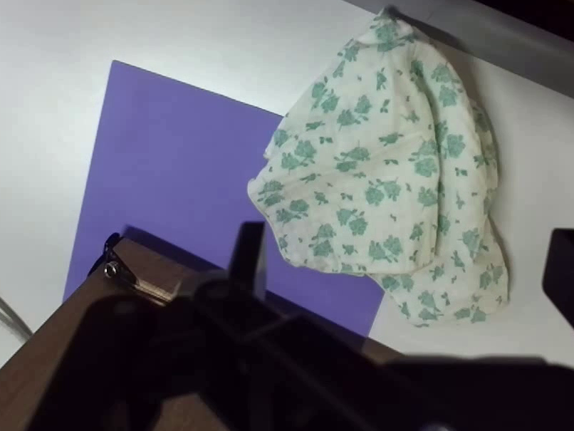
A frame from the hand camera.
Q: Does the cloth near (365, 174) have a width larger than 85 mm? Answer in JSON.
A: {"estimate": true}
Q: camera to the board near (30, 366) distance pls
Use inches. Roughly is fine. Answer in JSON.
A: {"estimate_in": 13}
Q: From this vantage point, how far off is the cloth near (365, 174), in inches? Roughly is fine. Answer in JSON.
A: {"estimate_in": 14}
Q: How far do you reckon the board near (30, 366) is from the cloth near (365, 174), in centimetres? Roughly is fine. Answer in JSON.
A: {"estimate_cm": 26}
